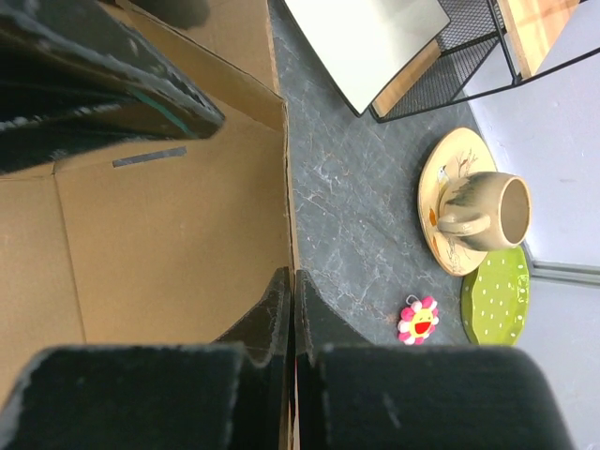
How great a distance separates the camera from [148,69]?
8.1 cm

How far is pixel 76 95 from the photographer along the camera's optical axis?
0.264 ft

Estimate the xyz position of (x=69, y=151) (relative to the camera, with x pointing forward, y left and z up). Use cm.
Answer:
(10.3, 6.4, 2.1)

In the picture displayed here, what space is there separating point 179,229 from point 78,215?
7.6 cm

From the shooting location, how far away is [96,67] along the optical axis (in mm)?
67

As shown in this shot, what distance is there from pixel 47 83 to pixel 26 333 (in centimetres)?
22.1

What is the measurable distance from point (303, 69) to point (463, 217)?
254 mm

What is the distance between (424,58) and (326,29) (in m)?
0.169

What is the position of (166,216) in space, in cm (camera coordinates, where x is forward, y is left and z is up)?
(20.4, 7.3, 0.5)

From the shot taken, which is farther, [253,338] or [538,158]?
[538,158]

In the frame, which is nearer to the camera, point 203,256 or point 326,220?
point 203,256

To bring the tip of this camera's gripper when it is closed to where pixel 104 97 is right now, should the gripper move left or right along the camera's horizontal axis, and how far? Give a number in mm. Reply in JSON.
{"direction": "left", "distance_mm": 43}

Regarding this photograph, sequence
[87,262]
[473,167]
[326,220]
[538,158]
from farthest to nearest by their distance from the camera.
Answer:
[538,158], [473,167], [326,220], [87,262]

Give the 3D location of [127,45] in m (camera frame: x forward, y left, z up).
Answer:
(0.074, 0.035, 0.037)

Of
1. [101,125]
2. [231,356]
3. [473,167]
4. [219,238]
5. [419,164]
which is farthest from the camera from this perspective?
[473,167]

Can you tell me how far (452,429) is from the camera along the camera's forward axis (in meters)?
0.030

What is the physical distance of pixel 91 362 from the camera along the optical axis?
0.110 ft

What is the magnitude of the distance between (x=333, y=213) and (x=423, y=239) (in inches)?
6.53

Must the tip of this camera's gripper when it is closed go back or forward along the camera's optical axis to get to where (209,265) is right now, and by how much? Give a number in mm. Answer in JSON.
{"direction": "forward", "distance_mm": 44}

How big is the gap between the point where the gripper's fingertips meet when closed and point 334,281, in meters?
0.259

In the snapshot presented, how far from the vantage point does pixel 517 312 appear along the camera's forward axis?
63.3 centimetres

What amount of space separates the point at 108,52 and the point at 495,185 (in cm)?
45.0

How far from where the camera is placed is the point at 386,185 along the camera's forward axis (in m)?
0.448

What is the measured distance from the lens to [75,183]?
0.222 m

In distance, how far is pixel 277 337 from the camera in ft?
0.268

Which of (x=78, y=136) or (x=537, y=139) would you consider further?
(x=537, y=139)

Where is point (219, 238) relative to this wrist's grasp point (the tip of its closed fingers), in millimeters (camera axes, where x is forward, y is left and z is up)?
(40, 38, 14)
